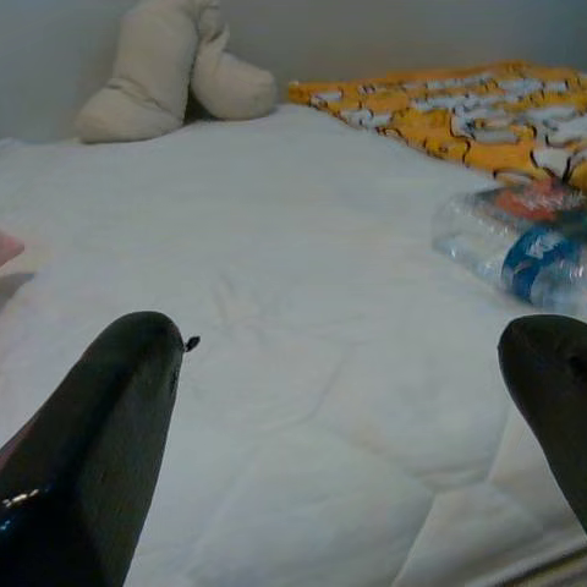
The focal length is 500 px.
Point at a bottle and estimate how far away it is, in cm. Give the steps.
Position in the image: (530, 259)
Opposite edges: (526, 301), (559, 233)
Size in the image = sqrt((559 - 526)^2 + (301 - 233)^2) = 76 px
Real size: about 6.4 cm
Distance from the camera = focal length * real size / size in the image = 500 * 6.4 / 76 = 42.1 cm
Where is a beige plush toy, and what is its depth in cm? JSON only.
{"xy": [174, 39], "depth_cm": 110.9}
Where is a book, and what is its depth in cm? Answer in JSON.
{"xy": [583, 217], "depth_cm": 54.5}
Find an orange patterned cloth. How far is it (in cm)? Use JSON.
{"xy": [519, 121], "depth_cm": 90.0}
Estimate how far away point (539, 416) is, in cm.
9.0
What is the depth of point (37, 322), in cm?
46.7
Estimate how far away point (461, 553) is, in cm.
30.0
